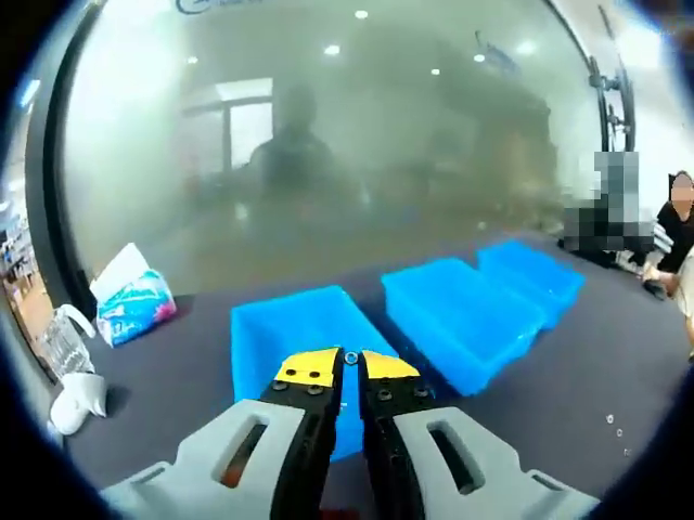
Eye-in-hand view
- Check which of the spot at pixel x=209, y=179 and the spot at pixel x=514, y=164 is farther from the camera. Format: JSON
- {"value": "spot at pixel x=514, y=164"}
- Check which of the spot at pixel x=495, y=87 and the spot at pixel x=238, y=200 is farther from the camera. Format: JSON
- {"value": "spot at pixel x=495, y=87"}
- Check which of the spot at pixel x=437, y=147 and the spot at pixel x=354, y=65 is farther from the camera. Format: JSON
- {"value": "spot at pixel x=437, y=147"}
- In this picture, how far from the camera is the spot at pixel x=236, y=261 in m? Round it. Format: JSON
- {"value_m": 0.33}
